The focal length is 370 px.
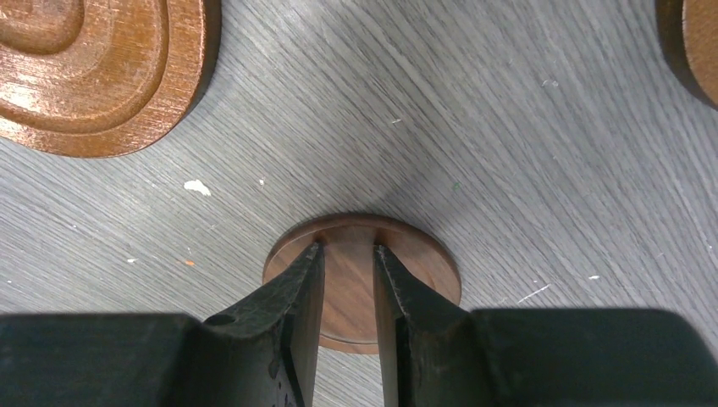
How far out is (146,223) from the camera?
15.9cm

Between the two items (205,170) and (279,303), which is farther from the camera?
(205,170)

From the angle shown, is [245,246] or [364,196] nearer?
[364,196]

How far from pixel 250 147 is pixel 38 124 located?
70 mm

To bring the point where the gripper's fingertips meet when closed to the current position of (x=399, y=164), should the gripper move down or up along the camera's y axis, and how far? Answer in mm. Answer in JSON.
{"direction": "up", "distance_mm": 34}

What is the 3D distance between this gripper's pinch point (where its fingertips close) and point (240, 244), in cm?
4.9

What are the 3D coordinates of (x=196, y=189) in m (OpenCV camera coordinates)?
(-0.063, -0.007, 0.146)

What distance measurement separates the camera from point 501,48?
0.106 metres

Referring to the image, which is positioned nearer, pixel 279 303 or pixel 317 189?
pixel 279 303

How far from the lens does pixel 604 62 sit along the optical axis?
106mm

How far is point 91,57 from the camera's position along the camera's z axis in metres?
0.108

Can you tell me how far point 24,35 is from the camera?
10.7 cm

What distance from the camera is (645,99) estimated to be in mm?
112

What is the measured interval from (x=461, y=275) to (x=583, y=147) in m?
0.072

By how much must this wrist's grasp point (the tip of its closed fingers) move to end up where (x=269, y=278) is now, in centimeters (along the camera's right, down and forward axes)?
(-3.5, 1.3, 1.3)

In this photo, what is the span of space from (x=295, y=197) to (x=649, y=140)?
0.408ft

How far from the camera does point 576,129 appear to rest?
11.9cm

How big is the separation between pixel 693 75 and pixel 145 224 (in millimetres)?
199

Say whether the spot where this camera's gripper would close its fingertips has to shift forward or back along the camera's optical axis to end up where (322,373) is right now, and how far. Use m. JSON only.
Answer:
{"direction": "forward", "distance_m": 0.075}

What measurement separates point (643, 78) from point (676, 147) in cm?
3.0

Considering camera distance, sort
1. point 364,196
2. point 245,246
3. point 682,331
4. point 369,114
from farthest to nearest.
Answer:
point 245,246 → point 364,196 → point 369,114 → point 682,331

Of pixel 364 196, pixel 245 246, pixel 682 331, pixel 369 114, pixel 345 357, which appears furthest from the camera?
pixel 345 357

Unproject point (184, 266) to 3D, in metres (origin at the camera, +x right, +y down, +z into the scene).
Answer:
(-0.082, 0.028, 0.174)

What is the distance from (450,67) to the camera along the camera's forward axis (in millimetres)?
111

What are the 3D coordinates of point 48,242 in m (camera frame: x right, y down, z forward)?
(-0.145, 0.016, 0.172)

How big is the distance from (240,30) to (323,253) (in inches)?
3.25

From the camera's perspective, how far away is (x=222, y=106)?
12.4 centimetres
